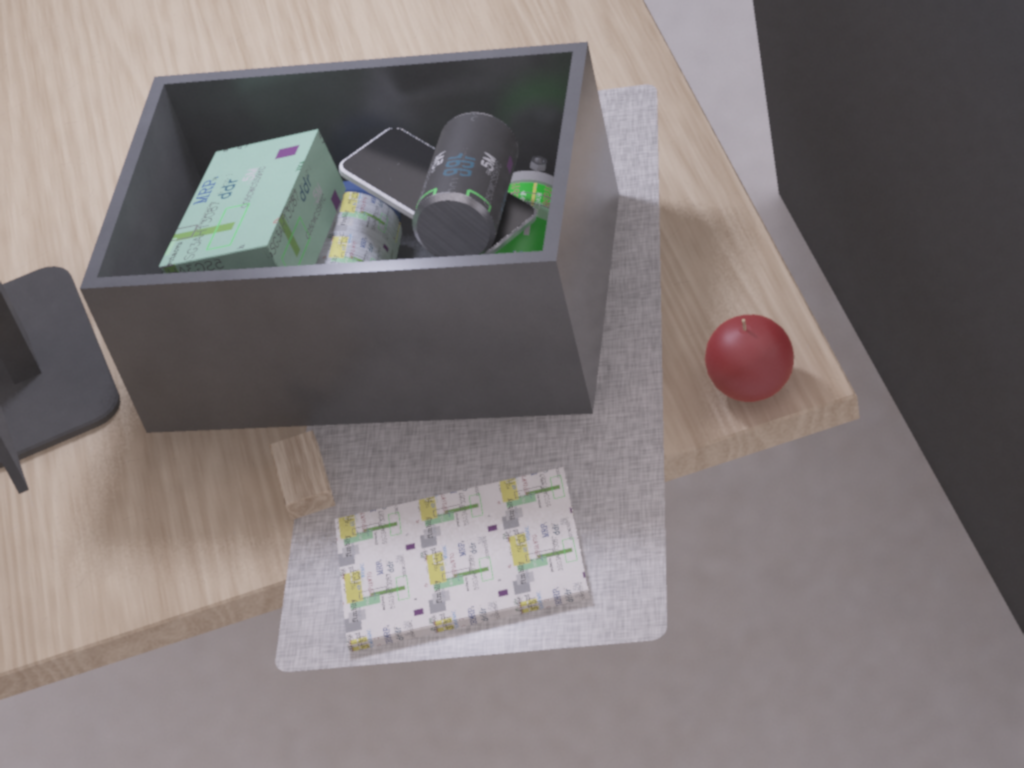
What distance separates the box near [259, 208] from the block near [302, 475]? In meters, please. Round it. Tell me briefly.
Around 0.2 m, point to point.
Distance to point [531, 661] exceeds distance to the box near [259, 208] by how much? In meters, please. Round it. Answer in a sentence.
Point [531, 661] is farther by 1.0 m.
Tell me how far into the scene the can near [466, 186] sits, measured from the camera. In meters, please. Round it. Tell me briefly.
Somewhere near 1.7 m.
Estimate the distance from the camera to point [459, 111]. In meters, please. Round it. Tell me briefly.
Around 1.8 m.
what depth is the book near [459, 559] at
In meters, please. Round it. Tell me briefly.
Around 1.6 m.
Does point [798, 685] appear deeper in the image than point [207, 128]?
yes
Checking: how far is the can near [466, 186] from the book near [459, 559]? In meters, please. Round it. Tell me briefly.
Estimated: 0.3 m.
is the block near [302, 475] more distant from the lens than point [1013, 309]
no
